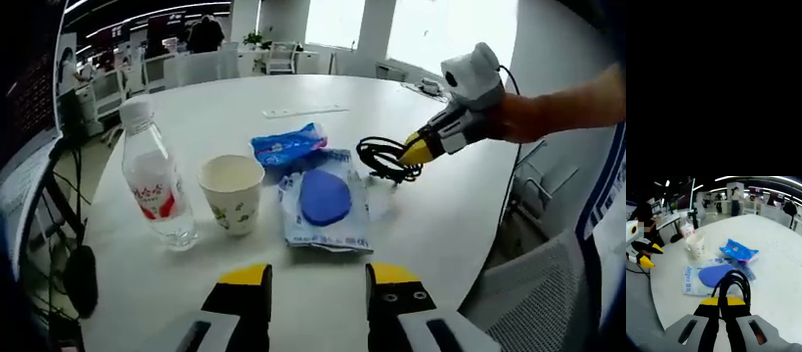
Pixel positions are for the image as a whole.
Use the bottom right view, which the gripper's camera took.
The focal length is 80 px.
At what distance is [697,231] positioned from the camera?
1.625 ft

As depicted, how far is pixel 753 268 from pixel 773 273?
0.081 meters

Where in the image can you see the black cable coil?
[733,282]

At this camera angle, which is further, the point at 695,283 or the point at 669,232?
the point at 669,232

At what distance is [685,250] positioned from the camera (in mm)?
360

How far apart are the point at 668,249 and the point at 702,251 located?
0.264m

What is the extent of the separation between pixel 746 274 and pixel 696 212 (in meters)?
0.620

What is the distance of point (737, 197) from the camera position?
2.259 m

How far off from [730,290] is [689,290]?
116mm

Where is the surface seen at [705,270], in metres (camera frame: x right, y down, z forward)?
(-0.027, 0.022, 0.251)

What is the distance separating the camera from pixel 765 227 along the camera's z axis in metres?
0.473

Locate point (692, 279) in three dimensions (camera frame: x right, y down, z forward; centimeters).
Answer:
(-6.9, 4.9, 23.5)

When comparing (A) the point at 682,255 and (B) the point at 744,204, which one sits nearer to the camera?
(A) the point at 682,255

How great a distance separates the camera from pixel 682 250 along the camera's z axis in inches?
14.44

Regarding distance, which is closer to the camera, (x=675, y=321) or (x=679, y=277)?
(x=675, y=321)

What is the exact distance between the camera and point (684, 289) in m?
0.207

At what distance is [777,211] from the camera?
538 millimetres

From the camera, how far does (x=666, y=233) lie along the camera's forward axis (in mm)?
1421
